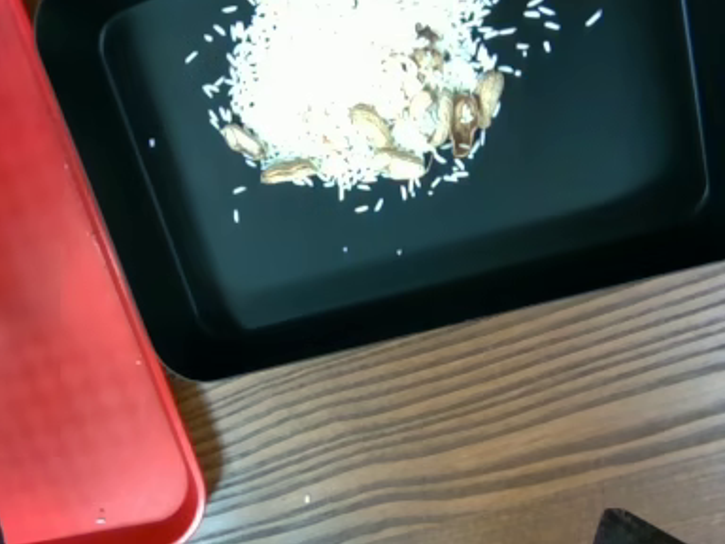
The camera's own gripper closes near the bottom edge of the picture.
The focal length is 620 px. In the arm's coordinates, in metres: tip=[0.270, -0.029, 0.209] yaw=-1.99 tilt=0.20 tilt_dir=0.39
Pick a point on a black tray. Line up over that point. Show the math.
Black tray: pixel (623, 189)
Spot straight below the gripper: (363, 257)
Offset right in the picture ≈ 0.114 m
Offset up in the picture ≈ 0.036 m
Picture right, in the arm's axes = (cos(yaw), sin(yaw)) = (cos(-1.99), sin(-1.99)) = (-0.407, -0.913)
Picture up, in the arm's axes = (-sin(yaw), cos(yaw)) = (0.913, -0.407)
Move = offset right × picture right + offset up × picture up = 0.114 × (-0.407, -0.913) + 0.036 × (0.913, -0.407) = (-0.014, -0.119) m
New position = tip + move = (0.270, -0.029) + (-0.014, -0.119) = (0.256, -0.148) m
Distance to move = √((-0.014)² + (-0.119)²) = 0.120 m
Lined up before the move (within 0.02 m)? 0.120 ≥ 0.02, so no
